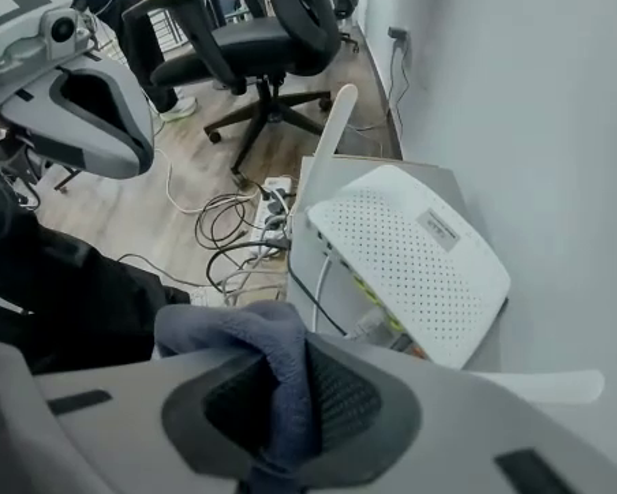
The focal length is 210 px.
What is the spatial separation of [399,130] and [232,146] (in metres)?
0.712

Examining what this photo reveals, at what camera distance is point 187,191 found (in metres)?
0.758

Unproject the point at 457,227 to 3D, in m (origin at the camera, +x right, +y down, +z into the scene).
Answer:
(0.139, -0.017, 0.168)

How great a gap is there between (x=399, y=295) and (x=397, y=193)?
3.78 inches

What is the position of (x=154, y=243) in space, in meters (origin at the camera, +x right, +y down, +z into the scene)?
(-0.584, -0.006, 0.671)

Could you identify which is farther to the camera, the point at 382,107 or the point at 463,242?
the point at 382,107

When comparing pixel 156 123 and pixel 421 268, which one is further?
pixel 156 123

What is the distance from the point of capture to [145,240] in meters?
0.679

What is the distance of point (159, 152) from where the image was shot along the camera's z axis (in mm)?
886

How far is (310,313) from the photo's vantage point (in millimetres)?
177

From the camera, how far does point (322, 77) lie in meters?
1.111

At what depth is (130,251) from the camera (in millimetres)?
662

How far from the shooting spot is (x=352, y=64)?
3.901 ft

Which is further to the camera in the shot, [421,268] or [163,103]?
[163,103]

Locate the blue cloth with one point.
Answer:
(249,343)

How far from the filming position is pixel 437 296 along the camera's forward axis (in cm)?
14.5

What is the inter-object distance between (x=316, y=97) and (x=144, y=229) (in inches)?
38.15

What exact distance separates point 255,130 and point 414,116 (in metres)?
0.544
